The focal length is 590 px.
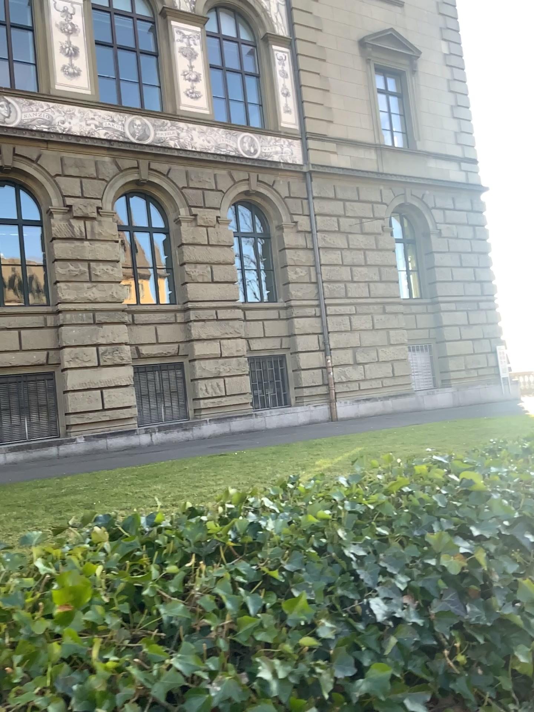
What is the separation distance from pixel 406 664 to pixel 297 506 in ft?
1.75

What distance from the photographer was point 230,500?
61.4 inches

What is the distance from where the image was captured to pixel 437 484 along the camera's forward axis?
5.46ft

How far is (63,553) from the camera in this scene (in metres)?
1.26

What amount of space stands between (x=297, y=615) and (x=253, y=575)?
0.16 metres

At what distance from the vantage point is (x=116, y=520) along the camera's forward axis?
59.1 inches

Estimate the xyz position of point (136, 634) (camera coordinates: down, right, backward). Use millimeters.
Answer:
(516, -234, -1062)

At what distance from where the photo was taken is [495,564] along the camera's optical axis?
1.32 metres

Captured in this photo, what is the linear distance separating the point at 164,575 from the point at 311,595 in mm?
316

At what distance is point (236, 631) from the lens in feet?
3.56

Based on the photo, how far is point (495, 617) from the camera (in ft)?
3.96

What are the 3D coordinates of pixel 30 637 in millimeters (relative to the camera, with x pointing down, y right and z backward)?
(501, -408, -1021)

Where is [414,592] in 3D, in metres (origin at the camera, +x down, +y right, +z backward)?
(0.51, 0.31, -1.23)

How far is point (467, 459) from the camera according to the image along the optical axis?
6.47ft

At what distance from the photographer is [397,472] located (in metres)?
1.79
